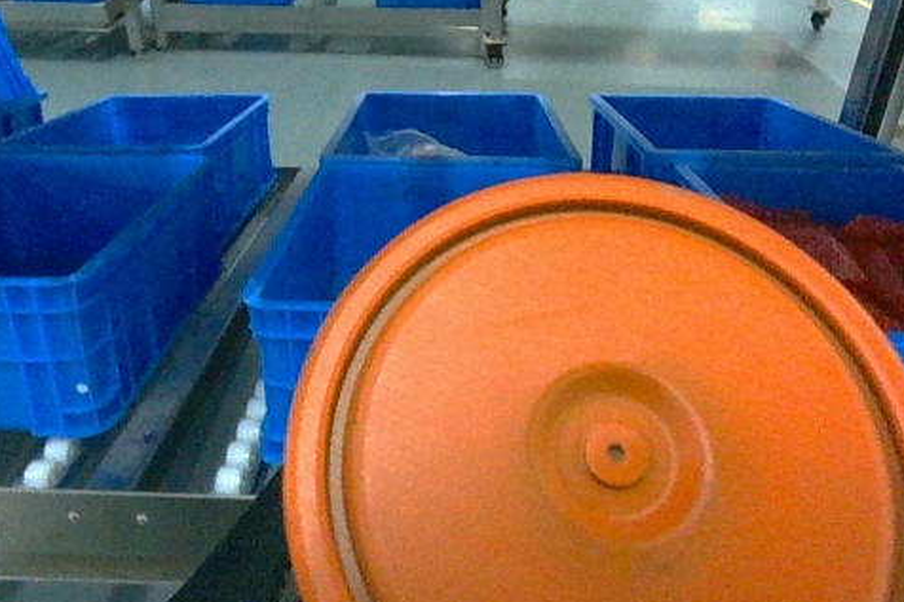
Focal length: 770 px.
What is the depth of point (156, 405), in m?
0.715
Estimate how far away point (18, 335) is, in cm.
64.9
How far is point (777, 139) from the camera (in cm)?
135.8
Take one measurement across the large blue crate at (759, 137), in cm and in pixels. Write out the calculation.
Actual span ≈ 42.7 cm
Edges: (593, 137), (868, 137)
Apparent span = 868 − 593 = 275 px
